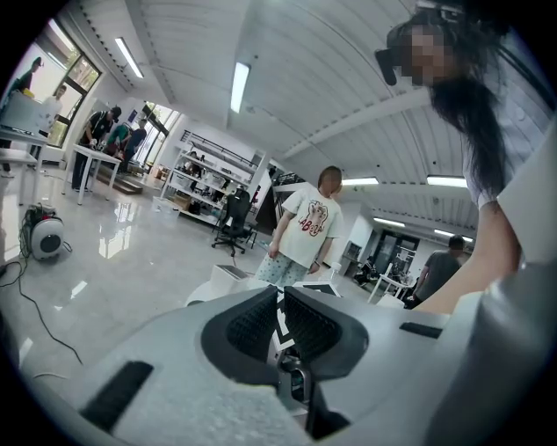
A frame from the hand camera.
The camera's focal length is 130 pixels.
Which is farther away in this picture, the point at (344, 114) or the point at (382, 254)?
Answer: the point at (382, 254)
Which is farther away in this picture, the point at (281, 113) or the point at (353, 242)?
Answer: the point at (353, 242)
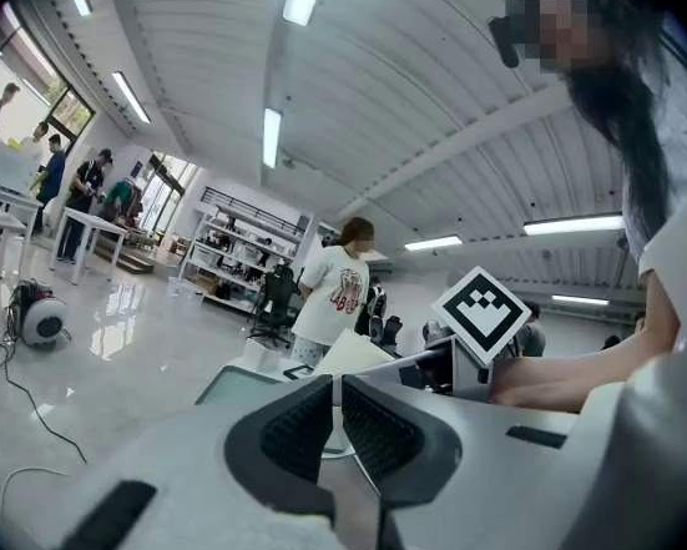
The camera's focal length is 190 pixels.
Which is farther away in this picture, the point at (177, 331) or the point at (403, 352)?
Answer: the point at (403, 352)
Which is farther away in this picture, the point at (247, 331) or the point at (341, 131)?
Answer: the point at (247, 331)
